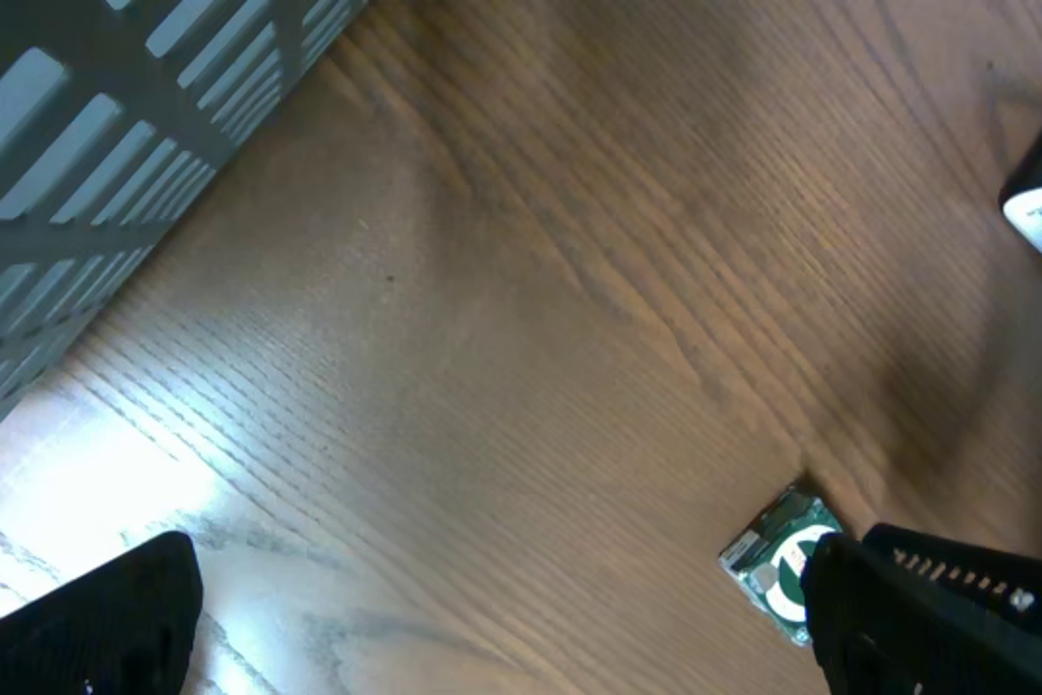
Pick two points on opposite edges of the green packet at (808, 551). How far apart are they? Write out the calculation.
True span ≈ 6.6 cm
Endpoints: (757, 606), (838, 521)
Apparent span = √((838 − 757)² + (606 − 521)²) = 117 px
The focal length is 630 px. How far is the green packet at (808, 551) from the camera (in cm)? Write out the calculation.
Distance = focal length × true span / apparent span = 630 × 6.6 / 117 = 35.5 cm
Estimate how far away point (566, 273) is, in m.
0.318
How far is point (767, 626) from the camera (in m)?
0.375
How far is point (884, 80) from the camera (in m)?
0.347
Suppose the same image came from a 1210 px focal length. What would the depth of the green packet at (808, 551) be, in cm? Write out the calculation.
Distance = focal length × true span / apparent span = 1210 × 6.6 / 117 = 68.3 cm
